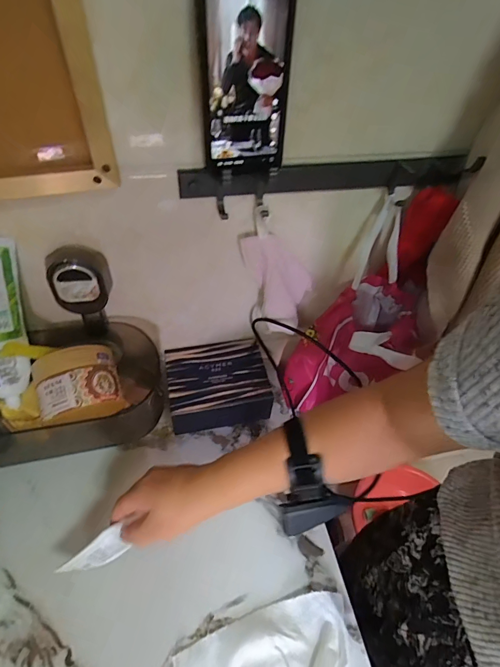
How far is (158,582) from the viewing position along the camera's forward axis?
0.429 meters

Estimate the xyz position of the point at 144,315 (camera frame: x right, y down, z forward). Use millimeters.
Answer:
(-148, -25, 518)

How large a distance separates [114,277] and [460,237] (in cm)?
41.0

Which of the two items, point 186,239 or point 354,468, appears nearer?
point 354,468

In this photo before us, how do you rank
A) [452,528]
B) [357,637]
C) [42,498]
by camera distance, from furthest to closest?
[42,498]
[357,637]
[452,528]

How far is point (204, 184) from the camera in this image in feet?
1.250

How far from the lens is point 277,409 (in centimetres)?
59.9

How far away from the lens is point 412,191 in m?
0.465

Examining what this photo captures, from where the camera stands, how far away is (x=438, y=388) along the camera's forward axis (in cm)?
26.9

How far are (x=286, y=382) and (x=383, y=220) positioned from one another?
0.315m

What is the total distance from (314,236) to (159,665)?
51.6 cm

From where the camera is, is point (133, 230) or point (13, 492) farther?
point (13, 492)

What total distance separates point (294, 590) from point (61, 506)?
31.3cm

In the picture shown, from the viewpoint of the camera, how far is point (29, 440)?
473 millimetres

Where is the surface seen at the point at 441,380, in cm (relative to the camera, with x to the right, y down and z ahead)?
(13.8, 3.4, 26.5)

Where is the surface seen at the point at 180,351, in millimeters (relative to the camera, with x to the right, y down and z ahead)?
(-110, 28, 582)

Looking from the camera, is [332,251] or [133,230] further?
[332,251]

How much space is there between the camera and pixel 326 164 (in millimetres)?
404

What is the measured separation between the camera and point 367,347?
0.499m

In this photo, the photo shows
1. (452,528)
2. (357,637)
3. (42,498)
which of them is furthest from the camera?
(42,498)

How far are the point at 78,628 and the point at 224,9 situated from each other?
1.973 ft

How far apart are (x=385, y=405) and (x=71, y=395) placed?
339 mm

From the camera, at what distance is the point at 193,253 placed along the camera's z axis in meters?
0.464
